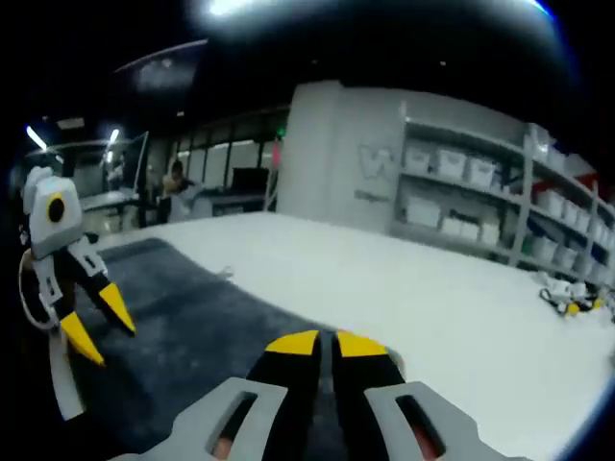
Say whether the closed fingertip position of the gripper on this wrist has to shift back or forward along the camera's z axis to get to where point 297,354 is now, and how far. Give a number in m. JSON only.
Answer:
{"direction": "back", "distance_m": 0.051}

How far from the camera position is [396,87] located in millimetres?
2118

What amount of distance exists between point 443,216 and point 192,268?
2.598m

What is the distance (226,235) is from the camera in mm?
645

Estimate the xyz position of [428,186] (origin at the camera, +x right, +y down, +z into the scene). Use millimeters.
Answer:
(1342, -658, 2254)

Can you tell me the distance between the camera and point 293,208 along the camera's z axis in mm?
2835

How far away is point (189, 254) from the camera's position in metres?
0.442

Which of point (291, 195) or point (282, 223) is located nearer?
point (282, 223)

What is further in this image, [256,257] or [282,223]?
[282,223]

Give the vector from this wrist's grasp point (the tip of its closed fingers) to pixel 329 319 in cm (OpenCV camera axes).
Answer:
(0.1, 6.5, 16.4)

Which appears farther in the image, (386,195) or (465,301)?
(386,195)

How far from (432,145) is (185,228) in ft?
8.684

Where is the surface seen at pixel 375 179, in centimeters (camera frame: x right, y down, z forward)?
(71.0, -78.9, 253.4)

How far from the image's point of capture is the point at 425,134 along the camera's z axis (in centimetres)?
192.8

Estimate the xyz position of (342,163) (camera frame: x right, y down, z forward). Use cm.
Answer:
(29.5, -103.5, 265.6)

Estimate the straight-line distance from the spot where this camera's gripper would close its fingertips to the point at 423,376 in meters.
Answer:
0.163

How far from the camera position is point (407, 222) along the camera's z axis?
2.097 m

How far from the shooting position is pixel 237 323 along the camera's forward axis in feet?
0.799

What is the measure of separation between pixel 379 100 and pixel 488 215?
6.980ft

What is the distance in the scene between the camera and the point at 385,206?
254.3 cm

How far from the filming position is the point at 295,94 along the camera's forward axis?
249.5cm

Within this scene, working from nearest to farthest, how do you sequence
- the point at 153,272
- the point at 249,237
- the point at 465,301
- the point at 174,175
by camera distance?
1. the point at 153,272
2. the point at 465,301
3. the point at 249,237
4. the point at 174,175

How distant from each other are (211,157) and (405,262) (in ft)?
15.888

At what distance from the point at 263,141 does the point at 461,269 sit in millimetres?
3848

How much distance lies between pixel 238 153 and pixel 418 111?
11.262 ft

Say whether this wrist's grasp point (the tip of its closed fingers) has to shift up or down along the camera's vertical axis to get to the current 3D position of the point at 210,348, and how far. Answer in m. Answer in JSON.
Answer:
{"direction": "down", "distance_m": 0.071}

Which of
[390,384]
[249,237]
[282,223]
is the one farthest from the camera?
[282,223]
